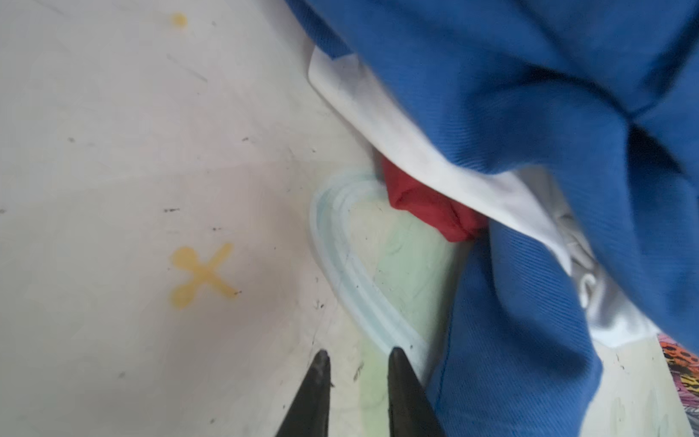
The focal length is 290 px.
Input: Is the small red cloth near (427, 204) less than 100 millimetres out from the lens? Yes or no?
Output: no
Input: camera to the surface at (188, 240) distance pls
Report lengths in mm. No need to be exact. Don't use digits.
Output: ninety-eight millimetres
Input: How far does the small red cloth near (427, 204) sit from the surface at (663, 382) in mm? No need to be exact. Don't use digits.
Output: five hundred ninety-nine millimetres
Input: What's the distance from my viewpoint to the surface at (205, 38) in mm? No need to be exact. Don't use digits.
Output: one hundred two millimetres
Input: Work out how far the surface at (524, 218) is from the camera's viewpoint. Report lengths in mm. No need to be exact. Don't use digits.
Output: one hundred eleven millimetres
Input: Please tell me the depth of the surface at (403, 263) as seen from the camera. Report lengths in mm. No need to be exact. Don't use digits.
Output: one hundred fifty millimetres
